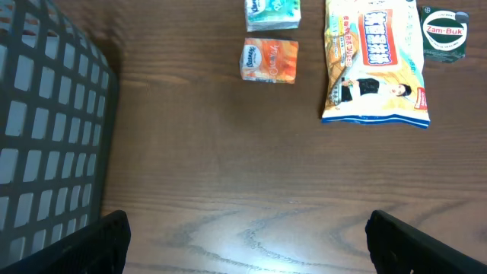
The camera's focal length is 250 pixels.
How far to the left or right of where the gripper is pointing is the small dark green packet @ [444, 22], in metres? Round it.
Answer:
right by 0.26 m
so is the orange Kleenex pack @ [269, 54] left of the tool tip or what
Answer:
no
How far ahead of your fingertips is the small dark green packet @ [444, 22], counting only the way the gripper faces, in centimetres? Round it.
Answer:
29 cm
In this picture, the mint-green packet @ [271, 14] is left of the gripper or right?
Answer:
right
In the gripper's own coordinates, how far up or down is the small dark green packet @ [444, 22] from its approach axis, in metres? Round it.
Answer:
up by 0.07 m
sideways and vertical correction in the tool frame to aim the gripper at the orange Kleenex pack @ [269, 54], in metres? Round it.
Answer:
right by 0.03 m, up by 0.03 m
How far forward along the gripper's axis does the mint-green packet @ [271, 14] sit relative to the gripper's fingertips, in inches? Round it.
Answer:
12 in
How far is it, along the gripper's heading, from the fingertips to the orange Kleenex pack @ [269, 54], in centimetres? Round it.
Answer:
27 cm
